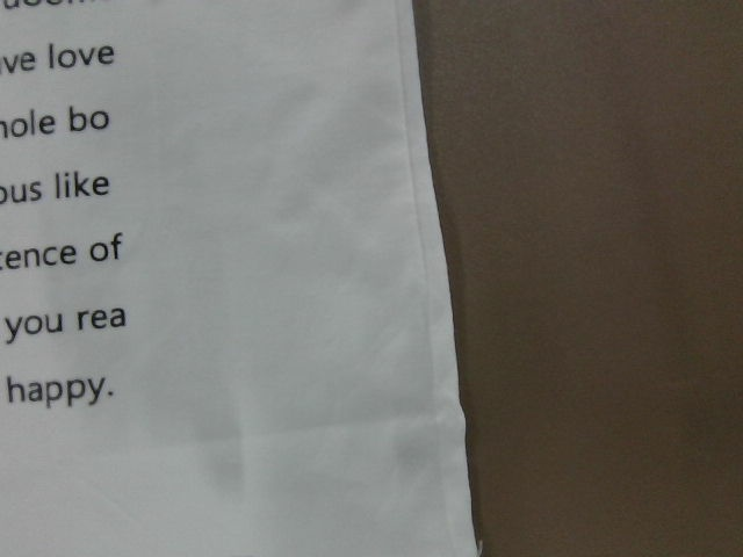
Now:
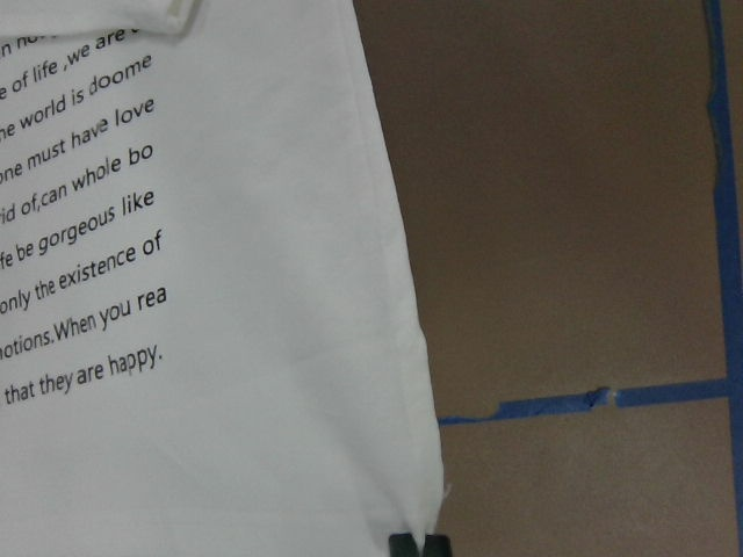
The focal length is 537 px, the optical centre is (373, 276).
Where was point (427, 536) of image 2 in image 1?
out of view
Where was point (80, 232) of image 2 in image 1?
out of view
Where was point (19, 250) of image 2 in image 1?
out of view
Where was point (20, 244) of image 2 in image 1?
out of view
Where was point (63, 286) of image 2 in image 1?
out of view
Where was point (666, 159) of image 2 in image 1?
out of view
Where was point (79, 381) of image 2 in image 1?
out of view
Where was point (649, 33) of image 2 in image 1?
out of view
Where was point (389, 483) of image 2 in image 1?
out of view
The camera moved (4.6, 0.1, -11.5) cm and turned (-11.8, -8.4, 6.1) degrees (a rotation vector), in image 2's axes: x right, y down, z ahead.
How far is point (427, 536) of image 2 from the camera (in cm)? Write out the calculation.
In image 1: out of view, so can't triangulate
Depth by eye ≈ 16.8 cm
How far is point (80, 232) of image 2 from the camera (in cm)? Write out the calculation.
In image 1: out of view, so can't triangulate
Depth by eye ≈ 26.5 cm
